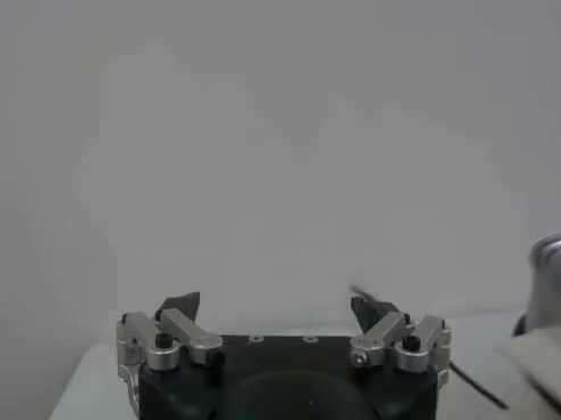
### please estimate depth for the spot at (25, 70)
Measure in cm.
43.5 cm

### How far away from the viewer does the spot at (62, 43) sit? Measure in cm.
43.4 cm

### For my depth test, please say which of the spot at (527, 195) and the spot at (173, 78) is the farther object.
the spot at (527, 195)

### From this vantage point, how far off is the spot at (542, 252)? Measure in cm.
32.5 cm

